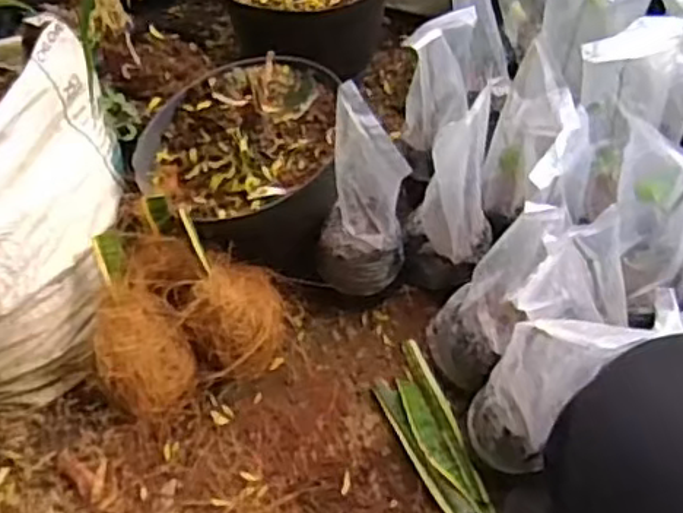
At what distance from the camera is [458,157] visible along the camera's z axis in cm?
76.6

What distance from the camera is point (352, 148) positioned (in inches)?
30.60

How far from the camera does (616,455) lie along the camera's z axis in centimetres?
37.0

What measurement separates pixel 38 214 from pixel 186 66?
0.28 metres

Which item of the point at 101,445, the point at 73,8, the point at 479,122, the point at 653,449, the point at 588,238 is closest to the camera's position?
the point at 653,449

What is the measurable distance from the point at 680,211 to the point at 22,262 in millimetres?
616

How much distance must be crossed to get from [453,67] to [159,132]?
0.34 m

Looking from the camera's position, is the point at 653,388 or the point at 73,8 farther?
the point at 73,8

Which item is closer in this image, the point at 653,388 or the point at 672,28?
the point at 653,388

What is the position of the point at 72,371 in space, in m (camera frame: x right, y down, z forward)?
(-0.277, 0.118, 0.862)

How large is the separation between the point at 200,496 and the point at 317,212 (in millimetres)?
298

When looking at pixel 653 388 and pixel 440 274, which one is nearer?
pixel 653 388

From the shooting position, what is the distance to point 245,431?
2.737ft

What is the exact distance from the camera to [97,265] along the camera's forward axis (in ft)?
2.74

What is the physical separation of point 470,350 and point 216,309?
9.78 inches

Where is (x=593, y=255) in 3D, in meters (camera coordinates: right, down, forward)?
(0.212, -0.001, 0.684)

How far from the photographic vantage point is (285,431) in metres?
0.83

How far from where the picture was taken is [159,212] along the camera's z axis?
81.9 cm

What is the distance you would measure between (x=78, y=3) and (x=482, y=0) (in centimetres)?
49.0

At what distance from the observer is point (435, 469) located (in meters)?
0.79

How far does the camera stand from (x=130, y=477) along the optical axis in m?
0.83

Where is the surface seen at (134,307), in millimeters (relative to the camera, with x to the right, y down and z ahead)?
(-204, 50, 822)

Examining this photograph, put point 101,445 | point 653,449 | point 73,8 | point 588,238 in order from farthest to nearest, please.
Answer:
1. point 73,8
2. point 101,445
3. point 588,238
4. point 653,449
